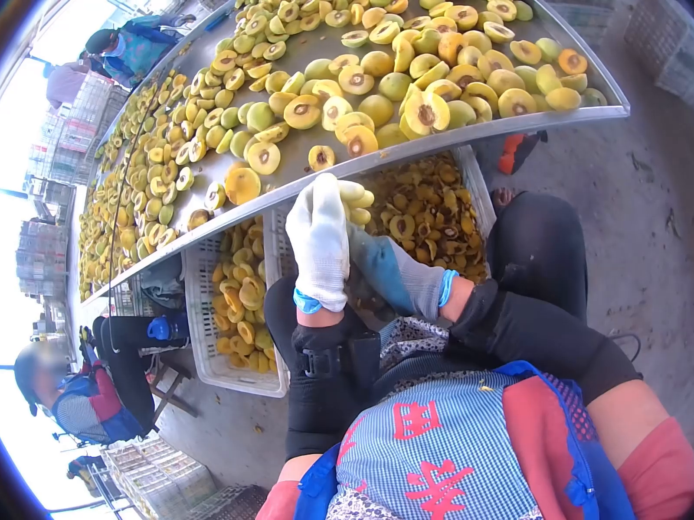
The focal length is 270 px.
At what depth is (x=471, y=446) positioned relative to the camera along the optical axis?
141mm

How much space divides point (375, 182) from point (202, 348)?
71.7 cm

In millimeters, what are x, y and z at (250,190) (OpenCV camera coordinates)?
(-170, -121, 437)

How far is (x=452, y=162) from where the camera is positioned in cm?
61.7

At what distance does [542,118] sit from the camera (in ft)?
0.815

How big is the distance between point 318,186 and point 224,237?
68.6 cm

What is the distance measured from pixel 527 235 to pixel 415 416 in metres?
0.222

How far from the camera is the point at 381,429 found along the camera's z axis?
8.01 inches

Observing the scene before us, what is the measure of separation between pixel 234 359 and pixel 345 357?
0.674 metres

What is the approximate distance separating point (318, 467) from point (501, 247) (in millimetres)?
322

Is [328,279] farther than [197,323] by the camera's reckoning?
No

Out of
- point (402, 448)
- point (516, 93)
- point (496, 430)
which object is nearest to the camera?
point (496, 430)

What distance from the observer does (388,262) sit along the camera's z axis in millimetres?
273

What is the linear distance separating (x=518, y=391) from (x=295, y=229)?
0.882 ft

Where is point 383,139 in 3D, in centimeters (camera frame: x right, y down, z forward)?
(5.0, -17.3, 35.5)

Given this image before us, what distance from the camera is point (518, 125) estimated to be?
0.863 feet

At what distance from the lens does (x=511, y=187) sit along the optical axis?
2.124 feet

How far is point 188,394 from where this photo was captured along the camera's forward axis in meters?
1.120

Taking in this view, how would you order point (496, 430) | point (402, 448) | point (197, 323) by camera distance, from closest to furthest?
point (496, 430), point (402, 448), point (197, 323)

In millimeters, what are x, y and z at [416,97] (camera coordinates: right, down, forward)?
(87, -214, 295)

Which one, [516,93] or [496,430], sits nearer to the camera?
[496,430]

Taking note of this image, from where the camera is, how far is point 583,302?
221 mm

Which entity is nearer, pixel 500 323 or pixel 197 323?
pixel 500 323
